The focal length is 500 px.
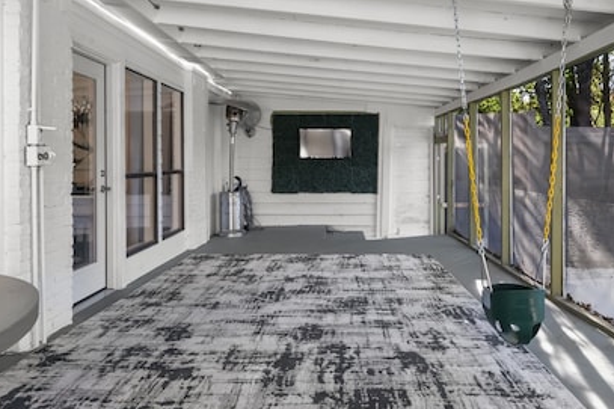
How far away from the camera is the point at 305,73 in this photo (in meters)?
6.35

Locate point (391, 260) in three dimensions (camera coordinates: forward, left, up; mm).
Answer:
(6419, -1092, -704)

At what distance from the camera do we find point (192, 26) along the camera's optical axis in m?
4.53

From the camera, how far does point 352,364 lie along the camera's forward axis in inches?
127

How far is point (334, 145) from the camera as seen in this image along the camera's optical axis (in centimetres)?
964

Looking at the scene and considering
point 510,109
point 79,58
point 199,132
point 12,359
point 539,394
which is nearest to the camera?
point 539,394

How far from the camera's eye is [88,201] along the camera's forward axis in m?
4.89

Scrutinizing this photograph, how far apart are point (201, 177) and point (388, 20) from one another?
4.56 meters

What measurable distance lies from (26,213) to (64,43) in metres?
1.36

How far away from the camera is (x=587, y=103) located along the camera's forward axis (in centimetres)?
604

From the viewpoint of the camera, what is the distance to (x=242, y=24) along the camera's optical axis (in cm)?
449

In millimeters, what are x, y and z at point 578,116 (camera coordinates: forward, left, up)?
(6238, -3583, 1149)

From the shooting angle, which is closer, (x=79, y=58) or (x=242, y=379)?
(x=242, y=379)

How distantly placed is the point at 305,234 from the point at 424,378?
5803 mm

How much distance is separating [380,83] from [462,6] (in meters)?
3.10

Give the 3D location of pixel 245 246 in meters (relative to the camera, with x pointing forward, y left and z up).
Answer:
(7.56, 0.88, -0.60)

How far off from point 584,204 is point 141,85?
15.5ft

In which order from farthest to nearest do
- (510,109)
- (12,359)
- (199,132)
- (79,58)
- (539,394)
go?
(199,132) → (510,109) → (79,58) → (12,359) → (539,394)

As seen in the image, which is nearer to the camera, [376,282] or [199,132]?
[376,282]

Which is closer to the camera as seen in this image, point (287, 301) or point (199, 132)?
point (287, 301)

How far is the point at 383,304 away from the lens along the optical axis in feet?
14.9

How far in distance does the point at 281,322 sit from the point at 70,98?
238 centimetres

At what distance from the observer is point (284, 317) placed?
4206 mm
